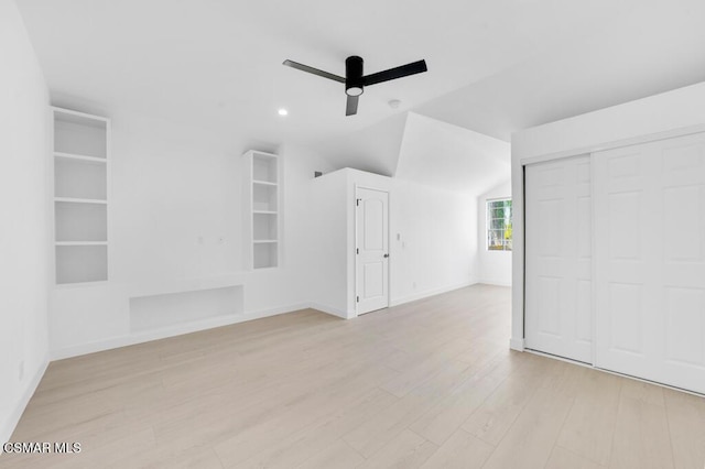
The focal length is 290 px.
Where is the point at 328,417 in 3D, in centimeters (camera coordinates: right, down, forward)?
(-17, 131, 208)

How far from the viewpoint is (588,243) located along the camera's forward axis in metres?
2.85

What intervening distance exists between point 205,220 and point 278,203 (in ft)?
3.85

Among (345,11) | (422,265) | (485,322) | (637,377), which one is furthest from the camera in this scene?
(422,265)

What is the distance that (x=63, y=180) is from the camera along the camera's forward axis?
135 inches

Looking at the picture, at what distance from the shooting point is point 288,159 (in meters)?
5.02

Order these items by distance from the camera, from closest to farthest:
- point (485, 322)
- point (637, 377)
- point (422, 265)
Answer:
1. point (637, 377)
2. point (485, 322)
3. point (422, 265)

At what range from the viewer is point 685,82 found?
2627 mm

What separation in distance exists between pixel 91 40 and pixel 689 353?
5.43m

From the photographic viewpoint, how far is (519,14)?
2.05 m

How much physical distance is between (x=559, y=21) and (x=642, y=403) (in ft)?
9.60

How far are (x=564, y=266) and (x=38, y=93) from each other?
5331 millimetres

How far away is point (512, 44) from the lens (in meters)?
2.38

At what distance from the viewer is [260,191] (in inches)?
202

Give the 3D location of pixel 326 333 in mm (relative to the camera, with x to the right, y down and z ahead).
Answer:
(-347, 1322, 3885)

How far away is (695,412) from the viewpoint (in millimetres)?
2076

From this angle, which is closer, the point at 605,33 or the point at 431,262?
the point at 605,33

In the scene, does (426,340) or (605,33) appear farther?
(426,340)

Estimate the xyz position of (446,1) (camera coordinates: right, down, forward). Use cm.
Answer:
(63, -157, 195)

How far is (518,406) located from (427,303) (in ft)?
10.9

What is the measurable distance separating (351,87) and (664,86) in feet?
9.64

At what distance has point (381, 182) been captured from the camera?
512 cm

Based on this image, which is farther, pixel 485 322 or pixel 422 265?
pixel 422 265
